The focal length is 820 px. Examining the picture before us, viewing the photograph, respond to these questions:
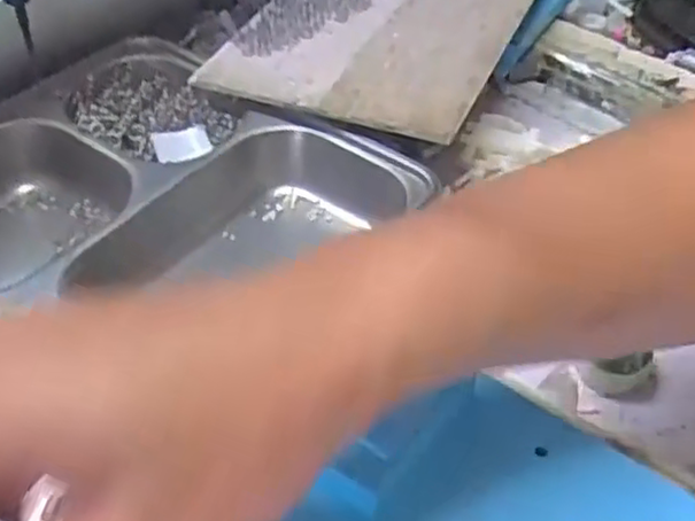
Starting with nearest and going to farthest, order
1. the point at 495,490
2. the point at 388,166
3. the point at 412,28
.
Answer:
1. the point at 495,490
2. the point at 388,166
3. the point at 412,28

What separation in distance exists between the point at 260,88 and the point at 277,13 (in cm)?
7.4

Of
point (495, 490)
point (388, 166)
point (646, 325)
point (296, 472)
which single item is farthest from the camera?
point (388, 166)

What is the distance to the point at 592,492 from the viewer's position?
265 millimetres

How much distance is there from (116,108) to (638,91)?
31.3cm

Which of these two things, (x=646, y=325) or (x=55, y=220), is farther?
(x=55, y=220)

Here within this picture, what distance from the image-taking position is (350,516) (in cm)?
25.8

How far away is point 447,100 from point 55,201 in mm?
210

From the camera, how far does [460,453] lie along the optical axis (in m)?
0.270

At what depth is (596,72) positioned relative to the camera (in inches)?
20.36

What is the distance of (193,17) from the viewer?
548 mm

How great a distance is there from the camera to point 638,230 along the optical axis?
21.6cm

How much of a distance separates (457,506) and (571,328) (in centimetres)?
7.8

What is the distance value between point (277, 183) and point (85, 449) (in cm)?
28.0

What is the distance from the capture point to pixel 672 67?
51.6cm

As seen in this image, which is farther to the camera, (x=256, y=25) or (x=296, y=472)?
(x=256, y=25)

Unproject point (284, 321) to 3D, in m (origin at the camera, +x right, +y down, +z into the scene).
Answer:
(-0.015, 0.014, 0.194)

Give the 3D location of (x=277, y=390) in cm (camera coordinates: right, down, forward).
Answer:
(-1.6, 2.9, 18.3)

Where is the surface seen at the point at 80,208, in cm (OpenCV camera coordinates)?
(-13.6, -2.7, 42.7)

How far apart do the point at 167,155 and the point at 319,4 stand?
145mm

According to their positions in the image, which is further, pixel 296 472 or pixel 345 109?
pixel 345 109

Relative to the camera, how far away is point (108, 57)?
47.5 centimetres

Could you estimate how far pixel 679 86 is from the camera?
19.89 inches
